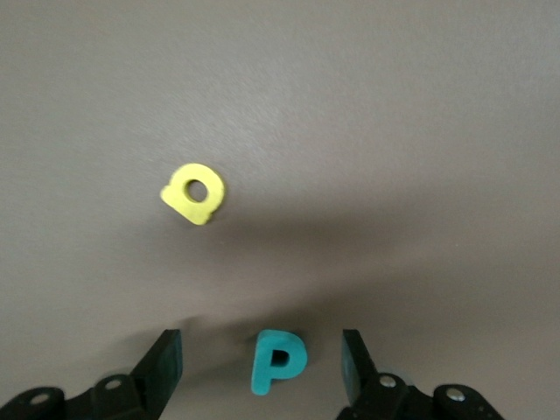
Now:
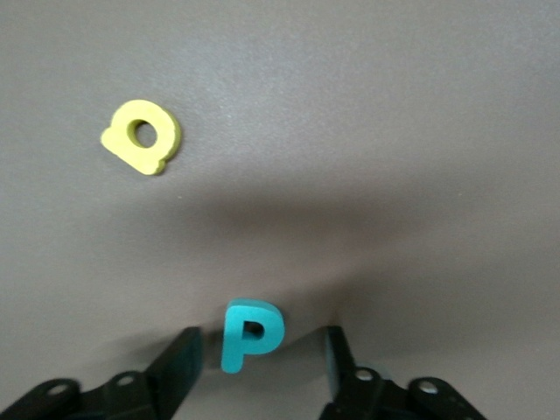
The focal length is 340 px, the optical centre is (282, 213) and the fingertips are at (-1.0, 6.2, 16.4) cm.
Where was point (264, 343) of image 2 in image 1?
[290, 368]
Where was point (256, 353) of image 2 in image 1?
[283, 377]
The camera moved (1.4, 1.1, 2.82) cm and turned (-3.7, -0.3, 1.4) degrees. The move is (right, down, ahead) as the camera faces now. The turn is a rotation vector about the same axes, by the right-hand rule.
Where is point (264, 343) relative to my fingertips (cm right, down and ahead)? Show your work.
In image 1: (290, 368)
Lens distortion: small
With the camera's turn undone = (290, 368) rotated by (3.7, 0.3, -1.4) degrees = (295, 342)
Parallax in x = 295 - 264 = 31 px
Pixels from centre = 295 - 282 = 13 px
Depth = (focal length * move right - pixels from centre * move ahead) / parallax = (340 * 1.4 - 13 * 2.82) / 31 = (476 - 36.66) / 31 = 439.34 / 31 = 14.2 cm
Right of the camera = (x - centre x) * depth / focal length = (264 - 282) * 14.2 / 340 = -0.8 cm
Down from the camera = (y - centre y) * depth / focal length = (343 - 213) * 14.2 / 340 = 5.4 cm
Offset = (right, down, depth) - fingertips = (-0.8, 5.4, 14.2) - (-1.0, 6.2, 16.4) = (0.2, -0.8, -2.2) cm
Would closing now pinch that exact spot? yes
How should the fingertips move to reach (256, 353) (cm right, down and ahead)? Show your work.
In image 1: (283, 377)
Lens distortion: small
With the camera's turn undone = (283, 377) rotated by (3.7, 0.3, -1.4) degrees = (288, 351)
Parallax in x = 288 - 256 = 32 px
Pixels from centre = 288 - 282 = 6 px
Depth = (focal length * move right - pixels from centre * move ahead) / parallax = (340 * 1.4 - 6 * 2.82) / 32 = (476 - 16.92) / 32 = 459.08 / 32 = 14.3 cm
Right of the camera = (x - centre x) * depth / focal length = (256 - 282) * 14.3 / 340 = -1.1 cm
Down from the camera = (y - centre y) * depth / focal length = (353 - 213) * 14.3 / 340 = 5.9 cm
Offset = (right, down, depth) - fingertips = (-1.1, 5.9, 14.3) - (-1.0, 6.2, 16.4) = (-0.1, -0.3, -2.1) cm
Would closing now pinch that exact spot? yes
